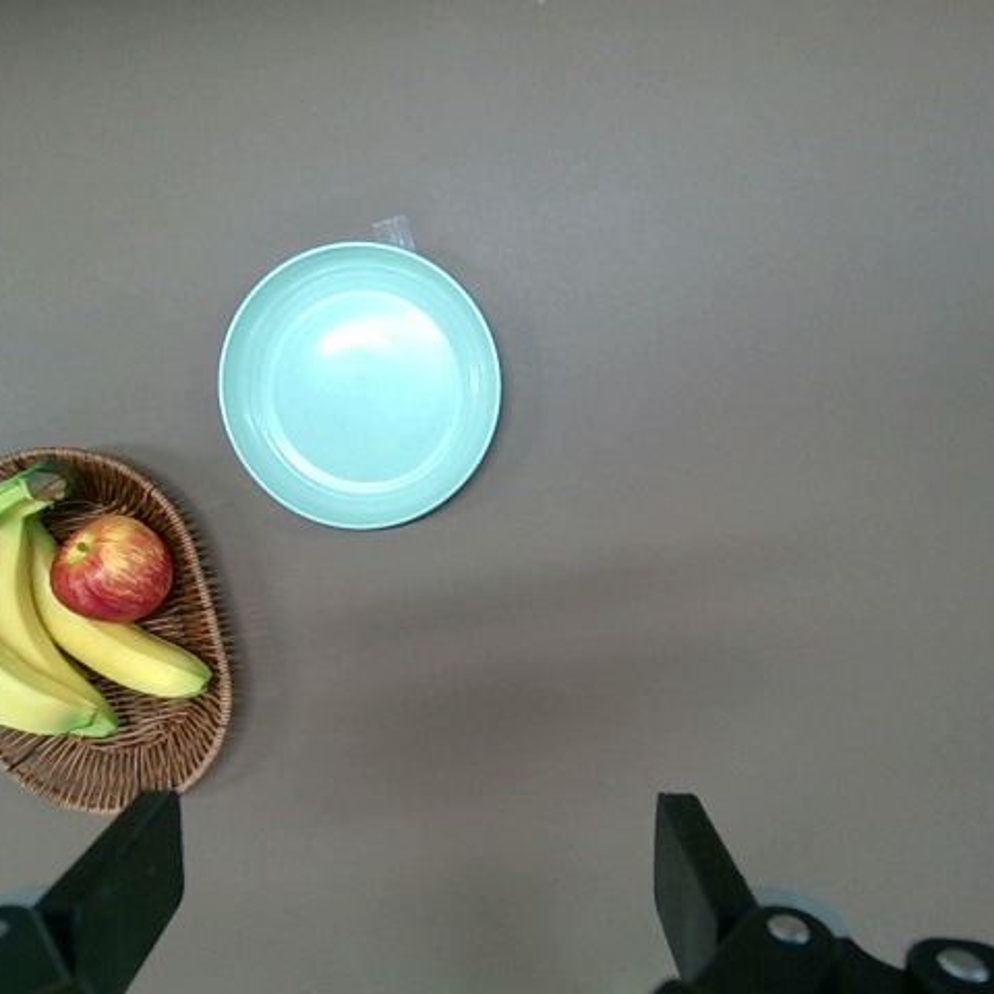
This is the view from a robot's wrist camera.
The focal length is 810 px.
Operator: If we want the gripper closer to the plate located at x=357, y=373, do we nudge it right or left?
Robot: Left.
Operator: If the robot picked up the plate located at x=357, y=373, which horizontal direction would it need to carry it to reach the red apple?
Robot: Left.
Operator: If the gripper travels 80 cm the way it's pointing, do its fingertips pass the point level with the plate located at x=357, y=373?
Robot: Yes.
